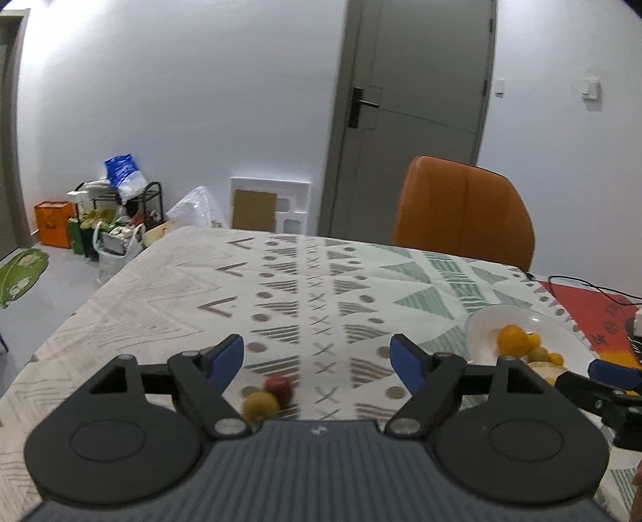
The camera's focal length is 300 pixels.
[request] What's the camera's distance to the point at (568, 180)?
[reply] Relative to the camera, the point at (568, 180) sits at a depth of 0.82 m.
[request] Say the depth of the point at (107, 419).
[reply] Measured from the camera, the point at (107, 419) is 0.05 m away.
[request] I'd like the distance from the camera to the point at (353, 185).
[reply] The camera's distance to the point at (353, 185) comes out to 1.65 m.
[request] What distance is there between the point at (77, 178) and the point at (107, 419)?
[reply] The estimated distance from the point at (107, 419) to the point at (77, 178) is 2.38 m.
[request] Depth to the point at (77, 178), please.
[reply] The point at (77, 178) has a depth from the camera of 1.57 m.
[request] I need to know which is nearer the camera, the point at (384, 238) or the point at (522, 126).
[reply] Between the point at (384, 238) and the point at (522, 126), the one more in the foreground is the point at (522, 126).
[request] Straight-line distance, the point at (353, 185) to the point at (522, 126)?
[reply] The distance separating the point at (353, 185) and the point at (522, 126) is roughly 1.00 m.
